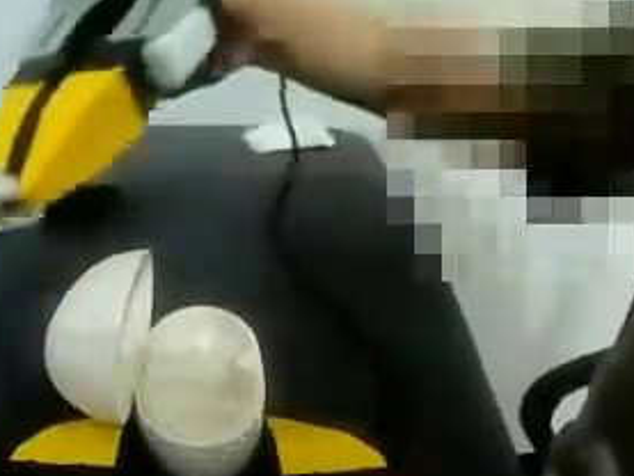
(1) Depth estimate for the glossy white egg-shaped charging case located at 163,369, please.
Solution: 9.6 cm
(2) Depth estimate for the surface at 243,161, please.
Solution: 44.9 cm
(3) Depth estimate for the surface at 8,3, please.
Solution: 57.8 cm
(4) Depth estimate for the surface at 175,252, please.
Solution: 24.6 cm
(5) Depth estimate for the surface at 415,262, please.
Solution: 25.5 cm
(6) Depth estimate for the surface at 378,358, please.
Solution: 17.3 cm
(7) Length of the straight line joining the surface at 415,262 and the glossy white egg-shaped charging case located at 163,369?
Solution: 18.0 cm
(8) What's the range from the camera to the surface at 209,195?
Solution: 34.0 cm
